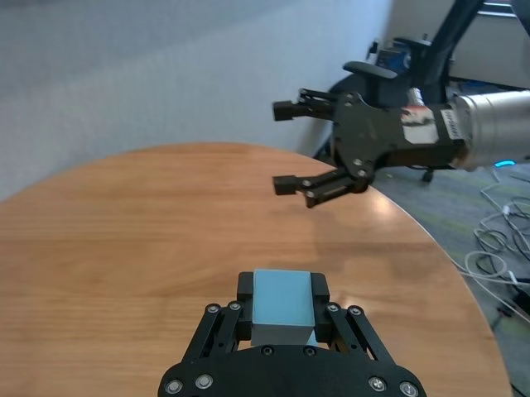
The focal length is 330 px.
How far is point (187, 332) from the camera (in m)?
0.296
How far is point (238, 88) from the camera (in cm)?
88.5
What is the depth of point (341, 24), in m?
1.546
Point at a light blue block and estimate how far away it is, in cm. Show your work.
Pixel: (282, 310)
Endpoints: (252, 307), (312, 307)
Size in pixels = 312 − 252 = 60 px
True size ≈ 2.8 cm
Distance from the camera = focal length × true size / size in pixels = 330 × 2.8 / 60 = 15.4 cm
